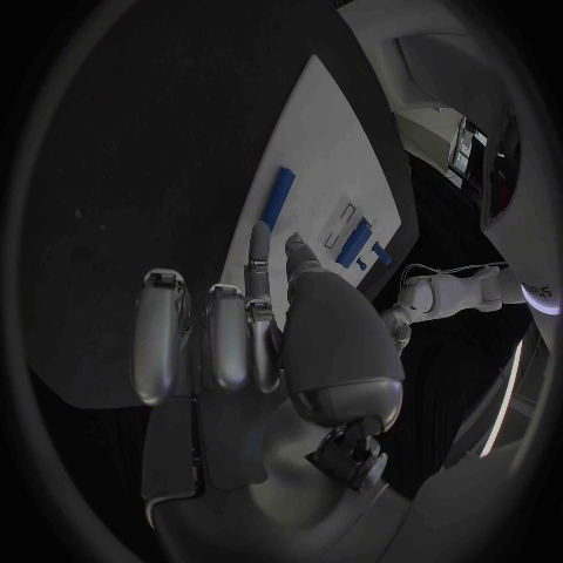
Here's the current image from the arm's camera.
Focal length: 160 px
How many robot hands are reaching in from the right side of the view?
There is one on the right side.

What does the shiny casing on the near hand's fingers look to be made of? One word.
Metal

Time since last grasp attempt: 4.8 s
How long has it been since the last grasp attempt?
4.8 s

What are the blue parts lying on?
A pale, flat board

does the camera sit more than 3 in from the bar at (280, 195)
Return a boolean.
True

